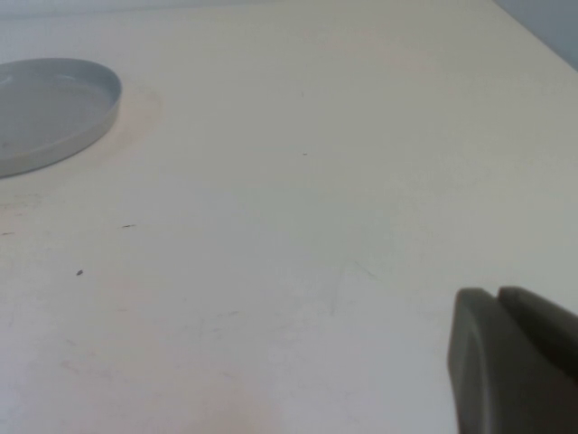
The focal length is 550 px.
<question>distance camera the grey plate at column 50, row 108</question>
<answer>Roughly 0.501 metres.</answer>
<question>does the camera sit more than 0.1 metres from the point at column 311, row 417
Return a boolean.</question>
<answer>true</answer>
<question>Could you estimate how far the point at column 60, row 163 is from the camera?</question>
<answer>Somewhere near 0.438 metres.</answer>
<question>How far off is the grey plate at column 50, row 108 from the point at column 342, row 133?</question>
<answer>Around 0.266 metres, point to point.</answer>
<question>What's the distance to the point at column 230, row 322 from the camera position?</question>
<answer>Estimated at 0.309 metres.</answer>
<question>Guess how far the point at column 317, row 155 is from the lens.</question>
<answer>The camera is 0.438 metres from the point at column 317, row 155.</answer>
<question>Along the viewing direction, how far away is the point at column 475, row 92?</question>
<answer>I'd estimate 0.512 metres.</answer>
<question>If I'm looking through this camera, how far away is the point at column 342, row 133?</question>
<answer>I'd say 0.463 metres.</answer>
